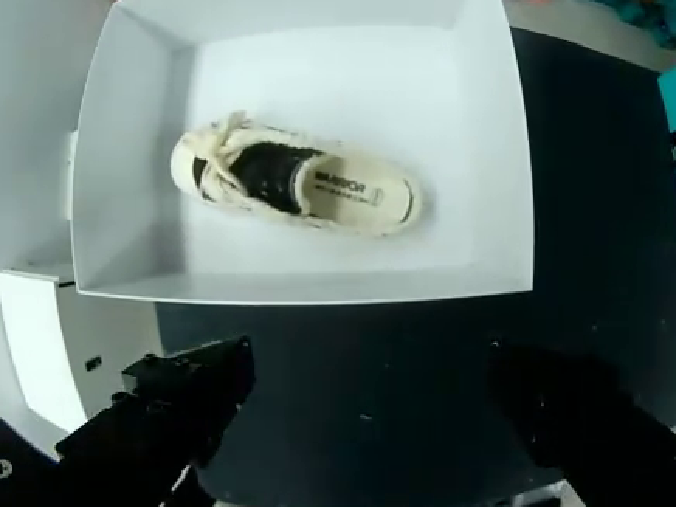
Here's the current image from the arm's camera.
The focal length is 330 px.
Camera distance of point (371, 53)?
Its depth is about 32.4 cm.
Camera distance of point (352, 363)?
Its depth is about 35.6 cm.
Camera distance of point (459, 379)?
Its depth is about 34.8 cm.
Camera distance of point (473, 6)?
Its depth is about 23.0 cm.
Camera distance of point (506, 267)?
Its depth is about 23.8 cm.
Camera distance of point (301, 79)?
Its depth is about 33.4 cm.
